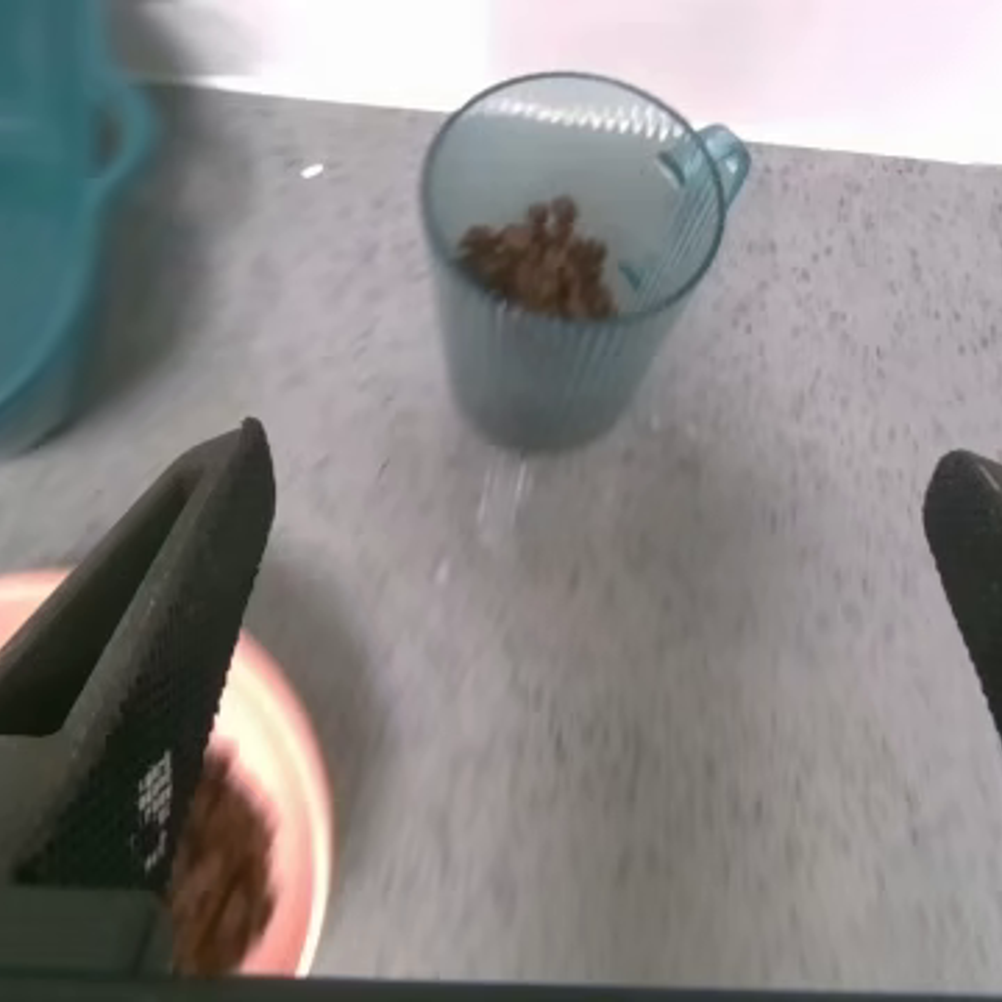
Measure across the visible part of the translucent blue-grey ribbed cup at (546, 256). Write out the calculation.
Actual size ≈ 11.8 cm
Edges: (472, 422), (625, 85)
Size in pixels = √((625 - 472)² + (422 - 85)²) = 370 px
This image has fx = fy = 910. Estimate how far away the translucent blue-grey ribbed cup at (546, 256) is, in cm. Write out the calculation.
Depth = focal length × actual size / size in pixels = 910 × 11.8 / 370 = 29.0 cm
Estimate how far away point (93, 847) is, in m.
0.073
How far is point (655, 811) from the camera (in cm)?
29.9
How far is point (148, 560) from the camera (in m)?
0.096
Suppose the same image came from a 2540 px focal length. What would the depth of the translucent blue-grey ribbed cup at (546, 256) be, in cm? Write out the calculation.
Depth = focal length × actual size / size in pixels = 2540 × 11.8 / 370 = 81.0 cm
